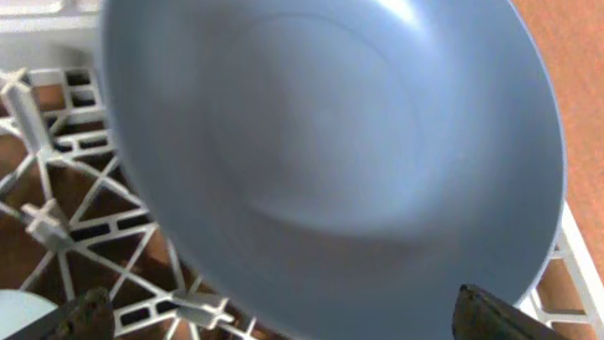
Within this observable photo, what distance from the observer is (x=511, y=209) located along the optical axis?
0.20 metres

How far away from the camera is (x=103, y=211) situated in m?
0.22

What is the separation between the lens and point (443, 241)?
20.4cm

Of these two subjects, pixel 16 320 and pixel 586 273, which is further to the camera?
pixel 586 273

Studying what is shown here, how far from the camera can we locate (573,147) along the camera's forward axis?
10.26 inches

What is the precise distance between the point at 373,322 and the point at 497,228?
84 mm

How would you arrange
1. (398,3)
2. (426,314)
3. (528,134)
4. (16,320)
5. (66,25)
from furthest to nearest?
(398,3) → (528,134) → (66,25) → (426,314) → (16,320)

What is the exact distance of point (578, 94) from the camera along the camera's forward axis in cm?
25.4

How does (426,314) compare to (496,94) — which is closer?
(426,314)

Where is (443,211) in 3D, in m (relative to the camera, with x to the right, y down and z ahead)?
(0.074, 0.022, 0.217)

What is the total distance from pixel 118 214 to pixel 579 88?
28.2cm

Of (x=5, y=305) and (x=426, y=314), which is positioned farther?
(x=426, y=314)

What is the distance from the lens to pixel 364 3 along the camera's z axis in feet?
0.77

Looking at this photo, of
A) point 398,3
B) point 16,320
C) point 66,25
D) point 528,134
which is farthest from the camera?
point 398,3

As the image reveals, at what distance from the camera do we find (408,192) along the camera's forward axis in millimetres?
228

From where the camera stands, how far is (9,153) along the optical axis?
21.0 centimetres

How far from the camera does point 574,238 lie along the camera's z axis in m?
0.25

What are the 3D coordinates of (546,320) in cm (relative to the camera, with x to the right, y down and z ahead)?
(15.6, 9.7, 26.6)

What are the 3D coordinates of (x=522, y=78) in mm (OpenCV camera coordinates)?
(111, -46, 211)

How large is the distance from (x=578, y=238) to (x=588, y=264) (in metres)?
0.01

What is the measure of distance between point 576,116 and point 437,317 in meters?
0.18

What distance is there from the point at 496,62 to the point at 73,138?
233 mm

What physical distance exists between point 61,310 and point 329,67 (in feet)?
0.63
